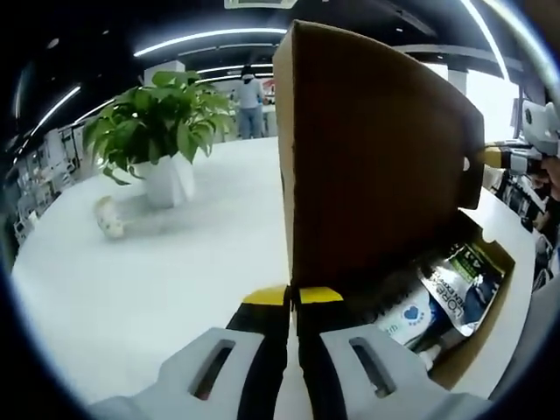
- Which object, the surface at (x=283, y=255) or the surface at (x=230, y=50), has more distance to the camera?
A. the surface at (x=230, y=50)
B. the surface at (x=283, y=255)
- A
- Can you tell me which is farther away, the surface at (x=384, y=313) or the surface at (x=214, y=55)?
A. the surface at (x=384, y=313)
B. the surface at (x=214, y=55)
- B
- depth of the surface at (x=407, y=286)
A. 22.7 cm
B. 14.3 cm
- B
